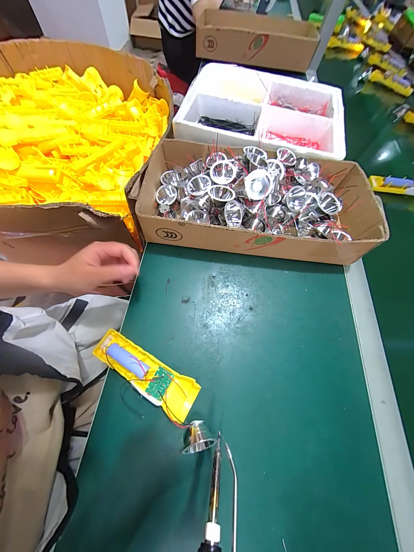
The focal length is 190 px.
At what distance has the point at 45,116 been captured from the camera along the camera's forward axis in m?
0.515

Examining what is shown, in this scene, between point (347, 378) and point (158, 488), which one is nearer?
point (158, 488)

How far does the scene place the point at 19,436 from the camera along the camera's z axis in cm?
21.5

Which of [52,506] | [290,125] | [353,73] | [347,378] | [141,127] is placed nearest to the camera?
[52,506]

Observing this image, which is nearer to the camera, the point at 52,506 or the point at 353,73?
the point at 52,506

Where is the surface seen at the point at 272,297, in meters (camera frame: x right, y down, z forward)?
(0.121, 0.040, 0.347)

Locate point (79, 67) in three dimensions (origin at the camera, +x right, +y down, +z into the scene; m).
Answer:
(-0.442, -0.721, 0.647)

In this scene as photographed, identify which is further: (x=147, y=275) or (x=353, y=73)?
(x=353, y=73)

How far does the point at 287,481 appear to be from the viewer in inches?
9.58

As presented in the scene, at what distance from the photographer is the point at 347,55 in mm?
791

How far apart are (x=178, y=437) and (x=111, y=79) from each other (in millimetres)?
1044

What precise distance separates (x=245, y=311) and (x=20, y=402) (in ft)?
1.039

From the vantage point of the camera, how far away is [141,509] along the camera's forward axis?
8.95 inches

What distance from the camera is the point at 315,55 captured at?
64.2cm

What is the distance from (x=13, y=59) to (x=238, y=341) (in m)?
1.061

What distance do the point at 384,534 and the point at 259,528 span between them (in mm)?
142

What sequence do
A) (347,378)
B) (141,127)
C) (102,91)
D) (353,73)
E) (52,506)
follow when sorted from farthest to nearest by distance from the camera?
(353,73) → (102,91) → (141,127) → (347,378) → (52,506)

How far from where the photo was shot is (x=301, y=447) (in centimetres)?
26.0

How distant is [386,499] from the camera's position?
0.753 ft

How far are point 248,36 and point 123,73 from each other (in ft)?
1.393

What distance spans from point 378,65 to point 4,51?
1303 mm

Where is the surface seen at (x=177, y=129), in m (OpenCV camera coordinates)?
(-0.067, -0.329, 0.420)

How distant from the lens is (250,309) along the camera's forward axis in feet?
1.101
